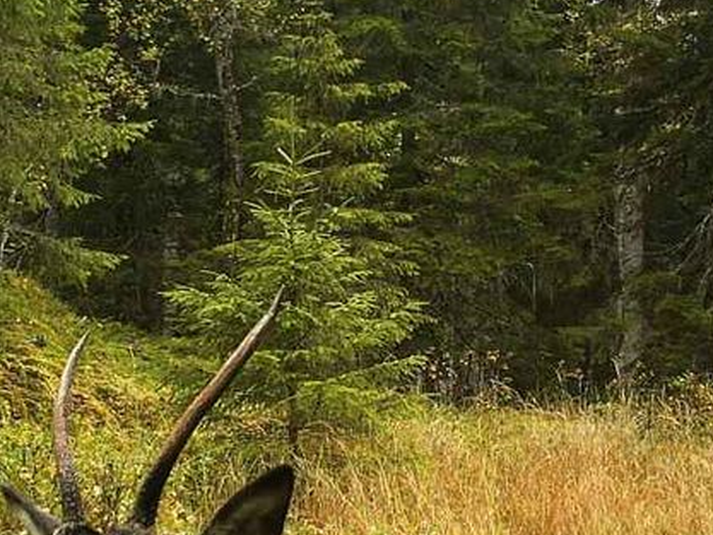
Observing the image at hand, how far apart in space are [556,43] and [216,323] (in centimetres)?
1023

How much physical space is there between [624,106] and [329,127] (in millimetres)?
4625

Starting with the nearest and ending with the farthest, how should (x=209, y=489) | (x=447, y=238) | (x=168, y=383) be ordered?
1. (x=209, y=489)
2. (x=168, y=383)
3. (x=447, y=238)

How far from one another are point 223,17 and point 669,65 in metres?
6.03

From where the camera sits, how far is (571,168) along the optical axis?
542 inches

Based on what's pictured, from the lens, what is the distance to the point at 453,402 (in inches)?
423

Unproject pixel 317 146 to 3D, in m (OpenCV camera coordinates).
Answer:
(-0.42, -1.27, 10.35)

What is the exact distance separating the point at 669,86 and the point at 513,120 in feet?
6.47

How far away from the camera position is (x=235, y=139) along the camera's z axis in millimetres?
13549

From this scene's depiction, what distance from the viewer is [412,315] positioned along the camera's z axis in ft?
31.2

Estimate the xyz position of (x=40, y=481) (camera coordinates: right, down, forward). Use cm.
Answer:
(-179, 121, 550)

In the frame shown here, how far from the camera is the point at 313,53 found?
36.1 feet

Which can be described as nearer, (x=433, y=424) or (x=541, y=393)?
(x=433, y=424)

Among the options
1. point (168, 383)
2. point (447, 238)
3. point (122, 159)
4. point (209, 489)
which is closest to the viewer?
point (209, 489)

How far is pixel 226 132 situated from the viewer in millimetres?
14081

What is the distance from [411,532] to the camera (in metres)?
4.92

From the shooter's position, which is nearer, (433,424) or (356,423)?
(356,423)

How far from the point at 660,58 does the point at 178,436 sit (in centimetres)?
1162

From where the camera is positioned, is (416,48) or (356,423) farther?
(416,48)

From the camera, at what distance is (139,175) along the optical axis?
14.9 metres

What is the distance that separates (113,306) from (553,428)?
8862 millimetres

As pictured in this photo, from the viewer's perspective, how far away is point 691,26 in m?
12.1

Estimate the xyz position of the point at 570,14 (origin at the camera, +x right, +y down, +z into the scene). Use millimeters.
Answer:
(2925, -3463, 13597)
